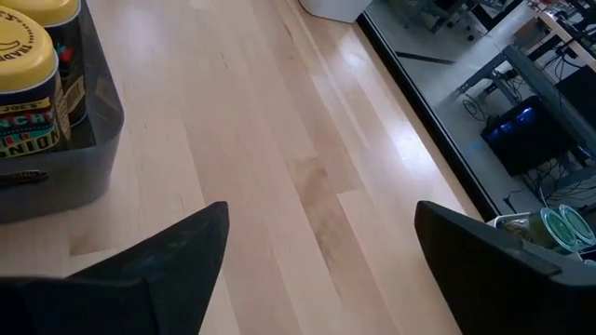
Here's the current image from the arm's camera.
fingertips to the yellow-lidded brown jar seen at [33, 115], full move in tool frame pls left by 141mm, then up by 27mm, then forward by 51mm
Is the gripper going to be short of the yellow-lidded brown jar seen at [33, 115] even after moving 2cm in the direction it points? yes
